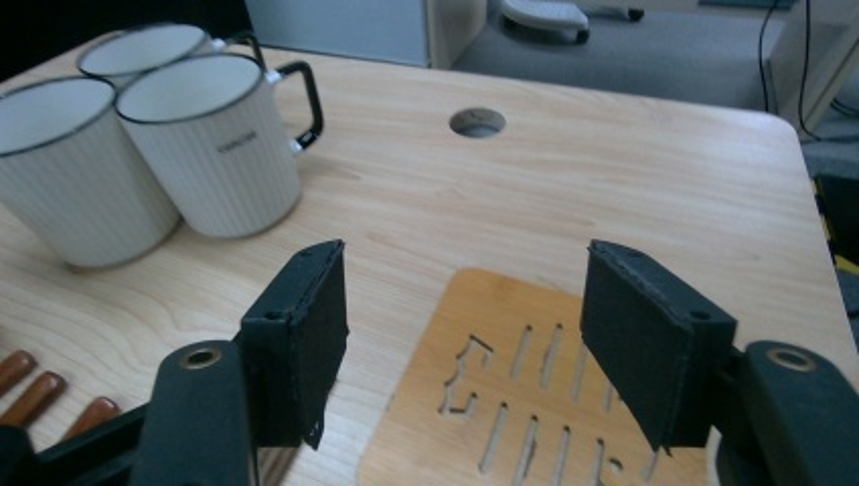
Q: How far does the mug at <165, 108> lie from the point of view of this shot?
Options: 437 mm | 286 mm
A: 286 mm
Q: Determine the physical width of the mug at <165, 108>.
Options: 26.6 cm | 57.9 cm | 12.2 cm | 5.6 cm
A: 12.2 cm
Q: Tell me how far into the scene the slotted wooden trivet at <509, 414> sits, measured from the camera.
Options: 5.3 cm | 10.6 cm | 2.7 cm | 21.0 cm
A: 21.0 cm
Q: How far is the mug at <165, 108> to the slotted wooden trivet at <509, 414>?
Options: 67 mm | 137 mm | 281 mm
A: 281 mm
